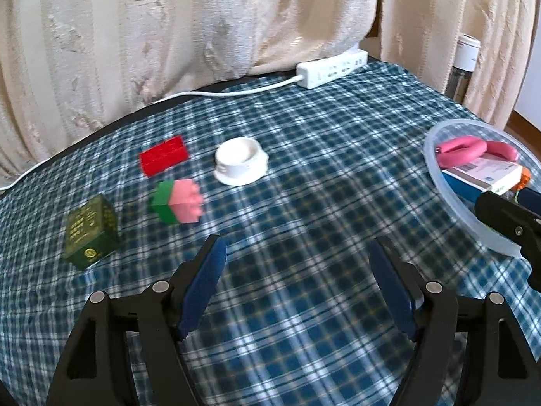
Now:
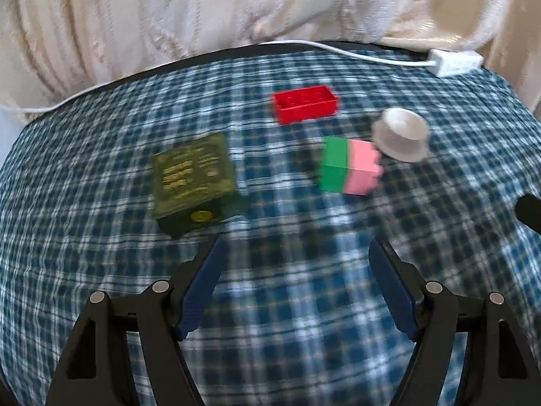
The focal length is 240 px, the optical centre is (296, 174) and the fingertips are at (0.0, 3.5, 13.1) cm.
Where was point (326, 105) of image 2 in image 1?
[178, 153]
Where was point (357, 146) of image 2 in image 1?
[178, 184]
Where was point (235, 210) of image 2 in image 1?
[109, 246]
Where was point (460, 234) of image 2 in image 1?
[285, 242]
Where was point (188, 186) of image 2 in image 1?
[80, 234]
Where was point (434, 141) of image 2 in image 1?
[277, 157]
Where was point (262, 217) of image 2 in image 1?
[129, 249]
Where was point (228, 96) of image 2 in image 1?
[120, 160]
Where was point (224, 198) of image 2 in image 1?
[97, 239]
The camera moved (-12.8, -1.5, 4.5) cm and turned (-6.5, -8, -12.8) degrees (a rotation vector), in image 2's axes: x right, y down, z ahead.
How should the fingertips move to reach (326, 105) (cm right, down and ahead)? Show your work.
Match in image 1: (178, 153)
Lens distortion: too large to triangulate
Depth: about 23.7 cm
Right of the camera: about 3.1 cm
Down from the camera: about -7.1 cm
Offset = (right, down, depth) - fingertips = (3.1, -7.1, 23.7) - (0.0, 3.5, 13.1) = (3.1, -10.6, 10.6) cm
Would closing now pinch that exact spot? no
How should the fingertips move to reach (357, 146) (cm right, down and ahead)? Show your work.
Match in image 1: (178, 184)
Lens distortion: too large to triangulate
Depth: about 18.2 cm
Right of the camera: about 4.8 cm
Down from the camera: about -2.2 cm
Offset = (right, down, depth) - fingertips = (4.8, -2.2, 18.2) - (0.0, 3.5, 13.1) = (4.8, -5.7, 5.1) cm
Would closing now pinch that exact spot? no
